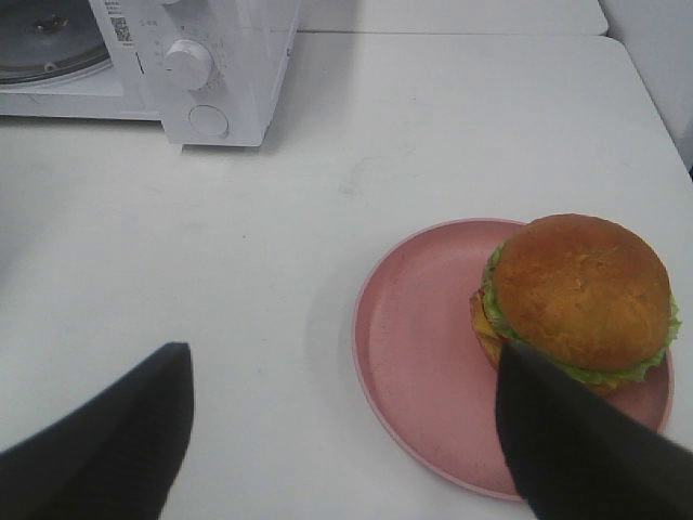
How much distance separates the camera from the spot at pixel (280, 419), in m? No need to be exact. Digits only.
0.36

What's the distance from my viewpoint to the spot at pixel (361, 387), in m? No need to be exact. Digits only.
0.37

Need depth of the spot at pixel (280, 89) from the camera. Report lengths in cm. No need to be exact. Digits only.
61

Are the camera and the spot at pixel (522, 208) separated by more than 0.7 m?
no

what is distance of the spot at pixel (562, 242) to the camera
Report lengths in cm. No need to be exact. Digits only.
31

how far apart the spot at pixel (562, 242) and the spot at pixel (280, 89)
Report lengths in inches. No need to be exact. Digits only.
16

